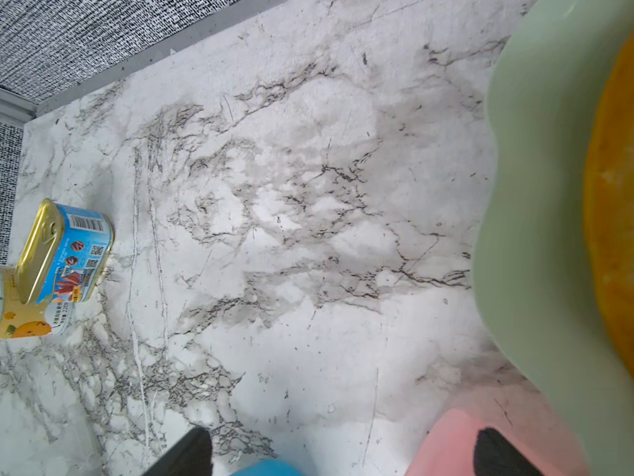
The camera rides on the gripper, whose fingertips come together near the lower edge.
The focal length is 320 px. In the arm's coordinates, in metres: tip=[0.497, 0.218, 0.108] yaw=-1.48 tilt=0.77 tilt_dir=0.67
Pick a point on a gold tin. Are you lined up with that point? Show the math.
Gold tin: pixel (68, 243)
Where the gripper would land if it went straight down: (425, 394)
Gap right in the image ≈ -0.329 m
Gap up in the image ≈ 0.104 m
Image right, in the arm's axes = (cos(yaw), sin(yaw)) = (cos(-1.48), sin(-1.48)) = (0.091, -0.996)
Image up, in the arm's axes = (-sin(yaw), cos(yaw)) = (0.996, 0.091)
Move = gap right × image right + gap up × image up = -0.329 × (0.091, -0.996) + 0.104 × (0.996, 0.091) = (0.074, 0.337) m
Goal = tip + move = (0.497, 0.218) + (0.074, 0.337) = (0.571, 0.555) m
Distance to move = √(0.074² + 0.337²) = 0.345 m
Lined up (within 0.02 m)? 0.345 ≥ 0.02, so no
